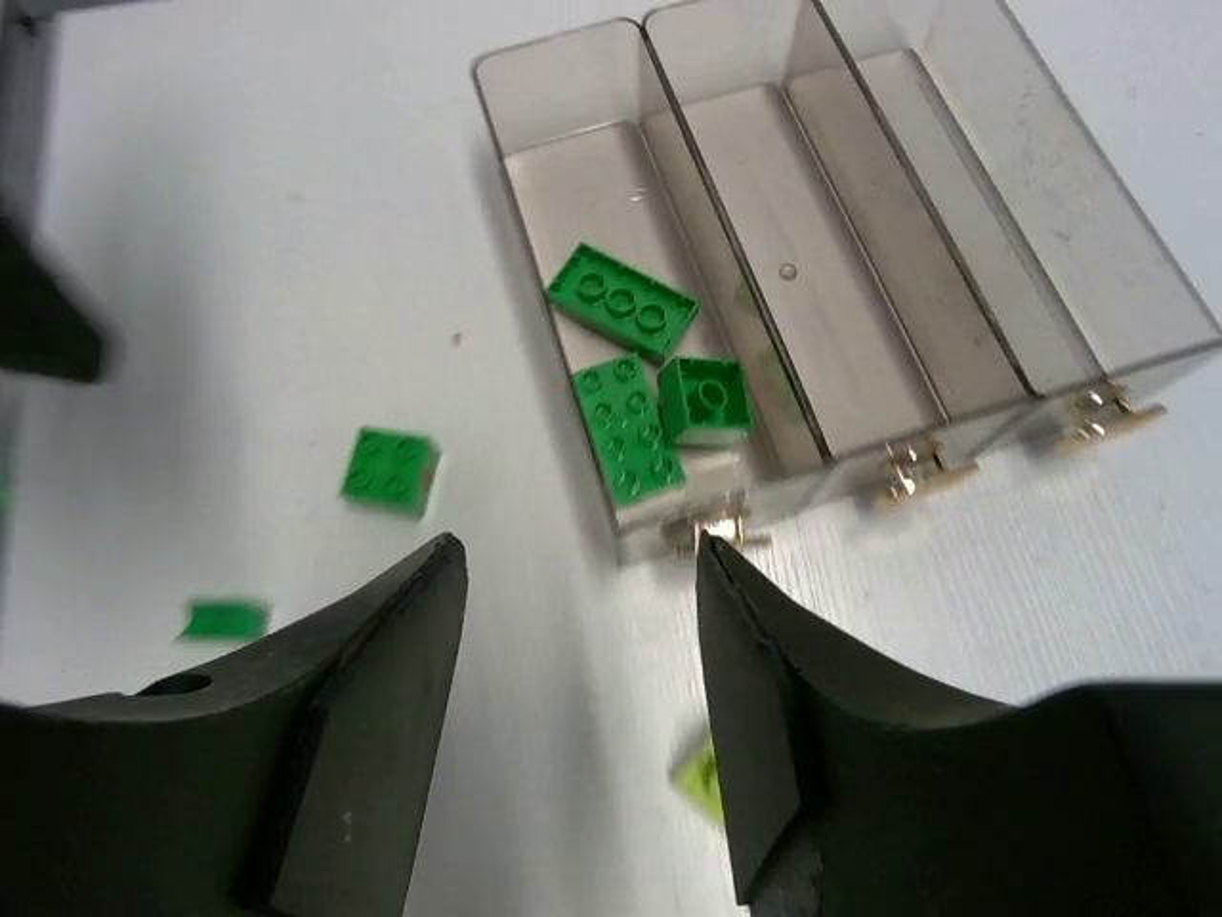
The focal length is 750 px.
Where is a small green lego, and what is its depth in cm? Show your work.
Pixel: (634, 310)
Edge pixels: (560, 273), (681, 333)
Size in the image = √((681 − 560)² + (333 − 273)²) = 135 px
Physical size ≈ 6.4 cm
Distance = focal length × physical size / size in the image = 750 × 6.4 / 135 = 35.6 cm
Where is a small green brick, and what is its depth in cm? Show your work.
Pixel: (392, 469)
Edge pixels: (352, 460), (432, 479)
Size in the image = √((432 − 352)² + (479 − 460)²) = 82 px
Physical size ≈ 3.4 cm
Distance = focal length × physical size / size in the image = 750 × 3.4 / 82 = 31.1 cm
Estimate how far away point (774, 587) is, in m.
0.112
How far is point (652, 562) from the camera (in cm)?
31.5
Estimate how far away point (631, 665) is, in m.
0.302
